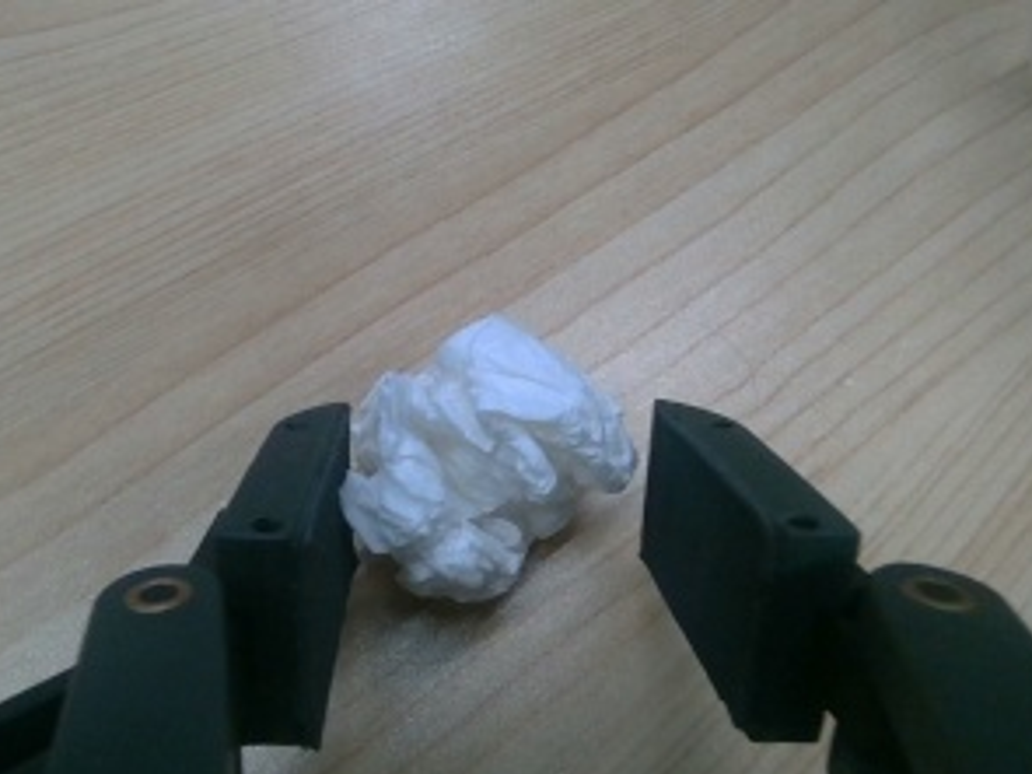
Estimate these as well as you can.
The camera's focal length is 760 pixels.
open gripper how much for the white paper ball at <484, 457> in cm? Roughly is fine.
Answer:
Approximately 3 cm
